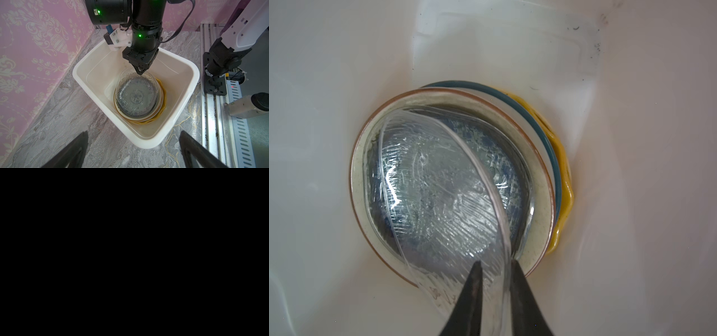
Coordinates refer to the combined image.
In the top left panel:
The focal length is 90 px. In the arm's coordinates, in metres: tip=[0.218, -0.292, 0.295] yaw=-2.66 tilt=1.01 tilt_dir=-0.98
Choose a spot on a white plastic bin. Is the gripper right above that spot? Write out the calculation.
White plastic bin: at (99, 70)
Spot straight below the gripper: (143, 139)
Gap right in the image ≈ -0.173 m
Gap up in the image ≈ 0.235 m
Image right, in the arm's axes = (cos(yaw), sin(yaw)) = (cos(-2.66), sin(-2.66)) = (-0.886, -0.463)
Image up, in the arm's axes = (-sin(yaw), cos(yaw)) = (0.463, -0.886)
Move = gap right × image right + gap up × image up = -0.173 × (-0.886, -0.463) + 0.235 × (0.463, -0.886) = (0.262, -0.128) m
Goal = tip + move = (0.218, -0.292) + (0.262, -0.128) = (0.480, -0.420) m
Length of the move = √(0.262² + (-0.128)²) = 0.292 m
Lined up (within 0.02 m)? 0.292 ≥ 0.02, so no
